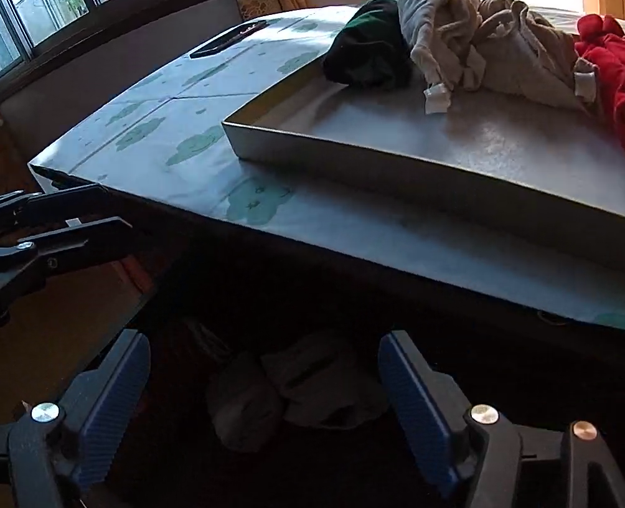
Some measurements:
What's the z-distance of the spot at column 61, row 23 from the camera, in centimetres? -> 123.4
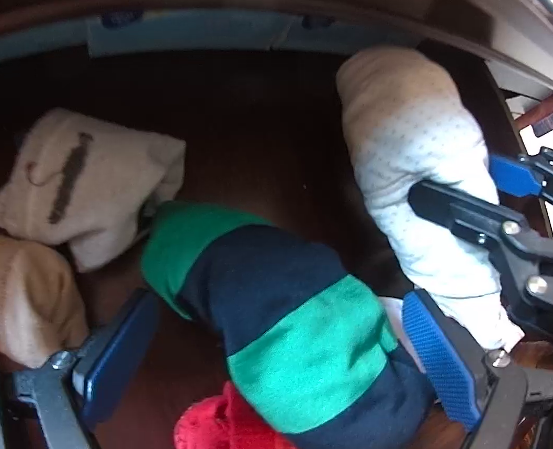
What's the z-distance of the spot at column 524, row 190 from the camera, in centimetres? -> 13.0
